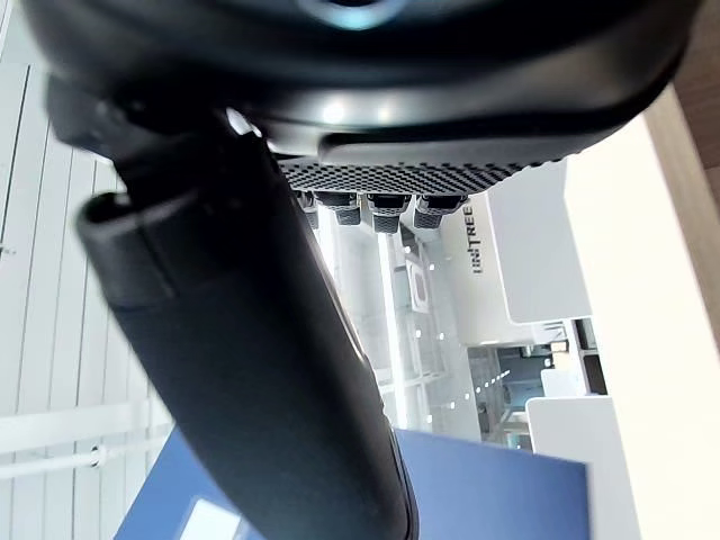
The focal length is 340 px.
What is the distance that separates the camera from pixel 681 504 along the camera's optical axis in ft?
0.851

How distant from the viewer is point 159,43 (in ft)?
0.134

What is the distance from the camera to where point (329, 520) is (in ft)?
0.239

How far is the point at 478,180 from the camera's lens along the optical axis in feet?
0.287

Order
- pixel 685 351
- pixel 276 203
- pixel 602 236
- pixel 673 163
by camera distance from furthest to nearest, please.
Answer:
pixel 602 236, pixel 685 351, pixel 673 163, pixel 276 203

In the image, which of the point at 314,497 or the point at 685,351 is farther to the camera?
the point at 685,351

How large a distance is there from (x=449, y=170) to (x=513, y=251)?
3.903 feet

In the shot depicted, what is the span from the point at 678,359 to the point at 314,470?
24.5cm

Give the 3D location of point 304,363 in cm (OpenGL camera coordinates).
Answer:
(-1.1, -1.6, -6.0)

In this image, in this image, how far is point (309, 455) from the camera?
0.228ft

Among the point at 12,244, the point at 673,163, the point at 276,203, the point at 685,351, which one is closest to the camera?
the point at 276,203

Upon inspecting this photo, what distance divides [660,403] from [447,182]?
1.029ft

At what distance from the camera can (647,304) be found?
0.822 feet

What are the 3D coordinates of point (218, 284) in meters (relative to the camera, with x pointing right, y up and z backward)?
(-0.023, -0.002, -0.053)

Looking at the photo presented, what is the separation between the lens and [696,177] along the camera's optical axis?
15.7 cm

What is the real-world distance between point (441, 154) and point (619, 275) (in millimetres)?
340

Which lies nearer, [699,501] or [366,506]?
[366,506]

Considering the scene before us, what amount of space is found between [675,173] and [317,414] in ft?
0.653

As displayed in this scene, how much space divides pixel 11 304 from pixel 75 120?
228.4cm

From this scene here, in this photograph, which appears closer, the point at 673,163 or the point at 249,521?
the point at 249,521

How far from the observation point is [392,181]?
9.5 cm

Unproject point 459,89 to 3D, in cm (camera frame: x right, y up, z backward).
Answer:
(1.3, 2.6, -4.8)

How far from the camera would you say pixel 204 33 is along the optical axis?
41 mm
